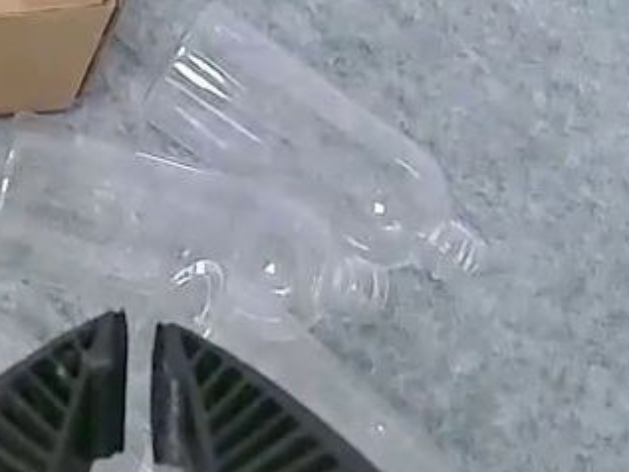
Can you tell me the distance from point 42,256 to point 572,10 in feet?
0.82

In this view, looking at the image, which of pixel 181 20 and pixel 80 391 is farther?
pixel 181 20

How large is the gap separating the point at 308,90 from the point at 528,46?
106mm

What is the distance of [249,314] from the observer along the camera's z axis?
25.6 centimetres

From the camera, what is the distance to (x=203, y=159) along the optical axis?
0.27m

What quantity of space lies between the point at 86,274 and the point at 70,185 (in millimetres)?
28

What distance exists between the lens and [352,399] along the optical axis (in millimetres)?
259

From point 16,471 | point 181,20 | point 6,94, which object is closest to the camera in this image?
point 16,471

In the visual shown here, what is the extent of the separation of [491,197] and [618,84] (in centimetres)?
9.4

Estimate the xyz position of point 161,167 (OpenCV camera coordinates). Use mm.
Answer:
(-46, -20, 264)

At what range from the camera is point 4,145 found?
0.25 m

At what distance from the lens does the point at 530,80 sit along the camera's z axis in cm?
35.1

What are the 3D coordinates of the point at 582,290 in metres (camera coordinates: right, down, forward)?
(0.089, 0.018, 0.313)

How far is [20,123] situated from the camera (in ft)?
0.82

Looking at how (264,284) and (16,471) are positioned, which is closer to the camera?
(16,471)

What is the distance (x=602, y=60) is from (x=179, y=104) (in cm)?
18.6

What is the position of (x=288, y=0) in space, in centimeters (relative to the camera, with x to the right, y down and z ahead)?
(-0.9, -8.4, 31.6)

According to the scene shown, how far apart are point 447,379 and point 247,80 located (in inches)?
4.46

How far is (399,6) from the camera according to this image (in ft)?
1.11

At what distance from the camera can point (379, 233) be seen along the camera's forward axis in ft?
0.94

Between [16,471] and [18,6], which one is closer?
[16,471]

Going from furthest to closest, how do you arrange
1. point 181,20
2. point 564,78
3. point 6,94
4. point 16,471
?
1. point 564,78
2. point 181,20
3. point 6,94
4. point 16,471

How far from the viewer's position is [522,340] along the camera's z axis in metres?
0.29
